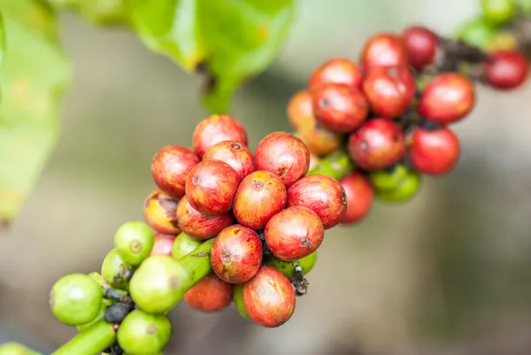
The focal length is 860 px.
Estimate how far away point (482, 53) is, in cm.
27.4
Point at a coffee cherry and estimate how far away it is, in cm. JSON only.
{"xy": [269, 297], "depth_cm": 18.8}
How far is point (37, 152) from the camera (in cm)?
27.4
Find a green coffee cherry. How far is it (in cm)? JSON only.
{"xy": [158, 284], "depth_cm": 17.3}
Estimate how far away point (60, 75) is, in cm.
28.6
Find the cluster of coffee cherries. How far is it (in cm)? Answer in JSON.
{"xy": [395, 111], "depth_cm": 23.4}
